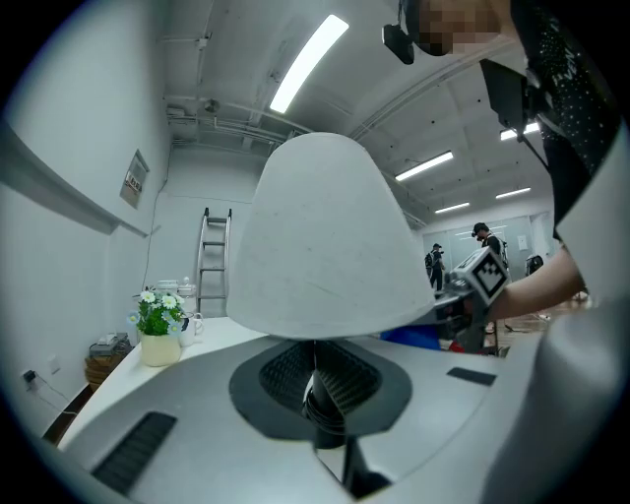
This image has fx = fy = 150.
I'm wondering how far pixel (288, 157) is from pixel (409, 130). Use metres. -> That's roughly 3.787 metres.
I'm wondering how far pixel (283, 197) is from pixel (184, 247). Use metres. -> That's roughly 2.482 metres.
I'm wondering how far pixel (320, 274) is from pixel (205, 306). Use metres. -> That's roughly 2.503 metres.
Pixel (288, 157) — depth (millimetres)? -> Somewhere near 118 millimetres.
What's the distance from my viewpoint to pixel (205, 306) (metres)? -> It's 1.833 metres away.
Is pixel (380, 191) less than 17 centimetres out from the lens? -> yes
